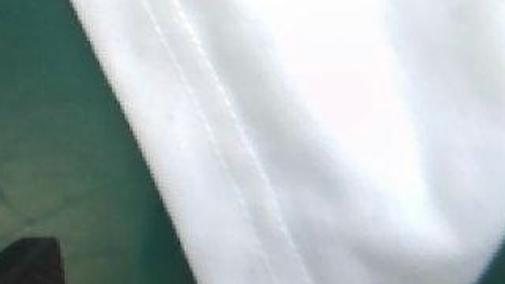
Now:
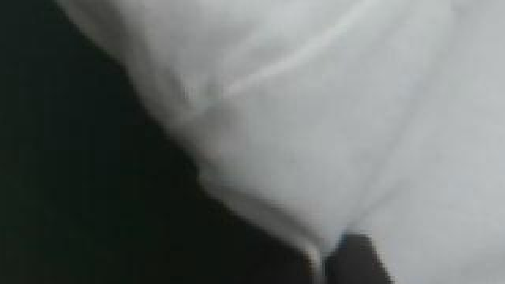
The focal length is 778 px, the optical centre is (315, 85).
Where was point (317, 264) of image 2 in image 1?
on the gripper
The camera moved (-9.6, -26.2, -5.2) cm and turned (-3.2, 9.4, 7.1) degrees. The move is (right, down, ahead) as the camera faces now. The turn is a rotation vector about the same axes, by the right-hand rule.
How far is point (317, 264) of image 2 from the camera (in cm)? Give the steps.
Match in image 1: it moves with the camera, so can't triangulate
Estimated depth ≈ 10.7 cm
